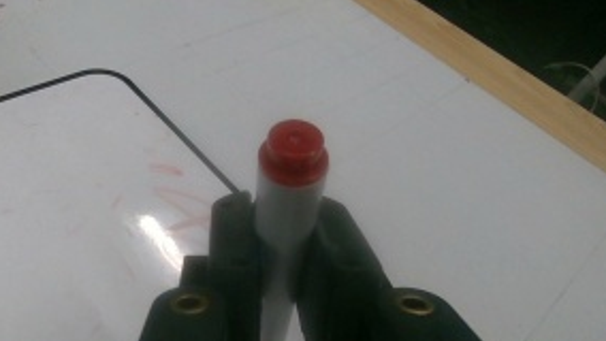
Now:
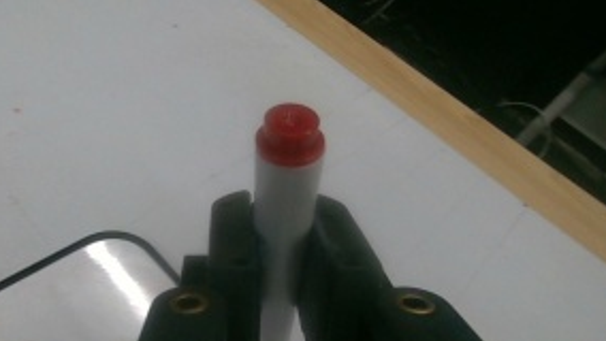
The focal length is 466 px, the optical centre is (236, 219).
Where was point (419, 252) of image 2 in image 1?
[353, 104]
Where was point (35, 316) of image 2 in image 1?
[41, 113]
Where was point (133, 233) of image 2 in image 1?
[118, 75]
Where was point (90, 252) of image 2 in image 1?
[84, 82]
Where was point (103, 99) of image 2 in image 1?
out of view
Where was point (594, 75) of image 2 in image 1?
out of view
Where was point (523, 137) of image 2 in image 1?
[570, 98]
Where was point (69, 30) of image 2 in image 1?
out of view
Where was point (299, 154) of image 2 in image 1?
on the gripper
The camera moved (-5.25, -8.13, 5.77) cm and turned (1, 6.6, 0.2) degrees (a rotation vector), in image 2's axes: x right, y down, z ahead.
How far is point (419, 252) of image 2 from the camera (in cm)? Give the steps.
Match in image 1: (353, 104)
Lens distortion: small
Without the rotation = (353, 104) rotated by (-1, -6.6, -0.2) degrees = (297, 115)
Shift in y = 115 - 252 = -137 px
Pixels from centre = 115 - 219 = -104 px
Depth = (focal length * move down - pixels from centre * move ahead) / shift = (466 * (-8.13) - (-104) * 5.77) / (-137) = (-3788.58 - (-600.08)) / (-137) = -3188.5 / (-137) = 23.3 cm
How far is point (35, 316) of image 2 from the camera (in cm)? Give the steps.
Match in image 1: (41, 113)
Lens distortion: small
Without the rotation = (41, 113) rotated by (-1, -6.6, -0.2) degrees = (-25, 116)
Shift in y = 116 - 316 = -200 px
Pixels from centre = 116 - 219 = -103 px
Depth = (focal length * move down - pixels from centre * move ahead) / shift = (466 * (-8.13) - (-103) * 5.77) / (-200) = (-3788.58 - (-594.31)) / (-200) = -3194.27 / (-200) = 16.0 cm
